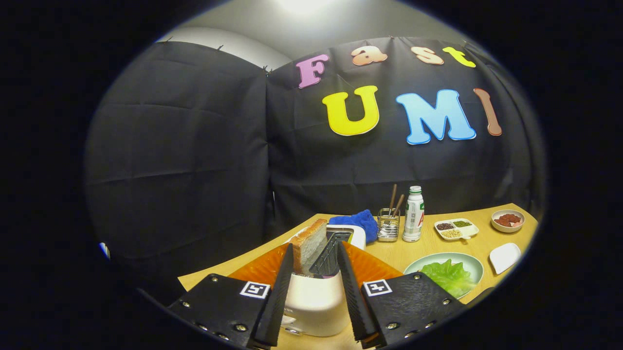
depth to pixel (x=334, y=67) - 73.1 centimetres
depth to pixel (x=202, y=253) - 54.3 centimetres
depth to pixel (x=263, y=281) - 7.0 centimetres
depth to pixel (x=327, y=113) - 78.2 centimetres
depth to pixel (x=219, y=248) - 63.6 centimetres
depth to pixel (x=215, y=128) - 64.8 centimetres
